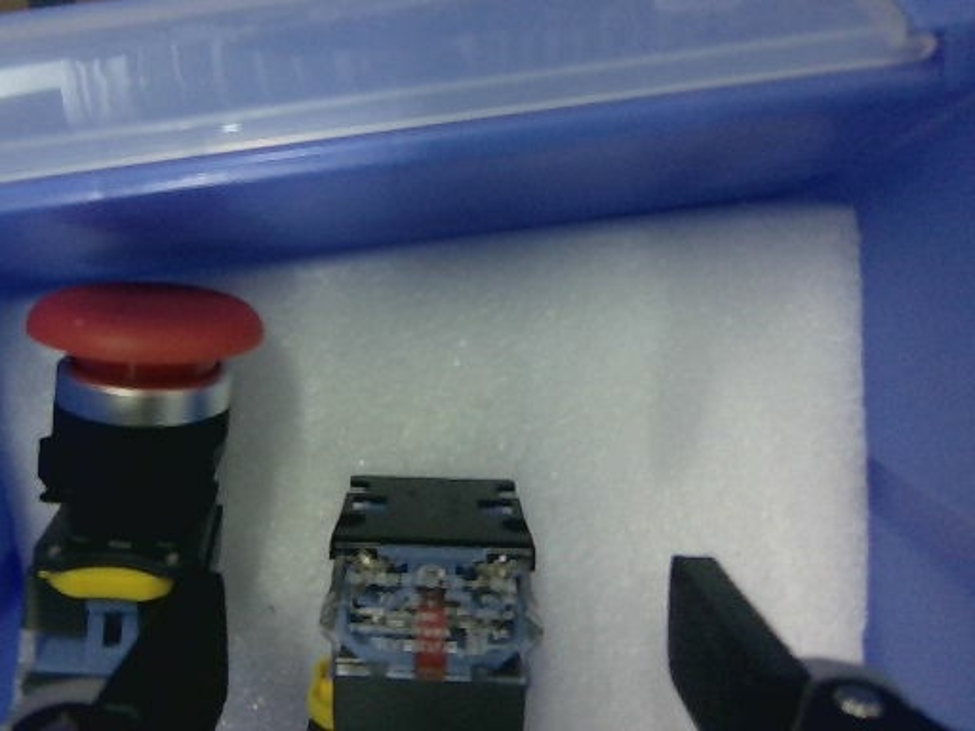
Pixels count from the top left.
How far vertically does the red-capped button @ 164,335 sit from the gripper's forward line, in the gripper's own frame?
5.0 centimetres up
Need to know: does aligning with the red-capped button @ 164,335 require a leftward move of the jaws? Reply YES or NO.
YES
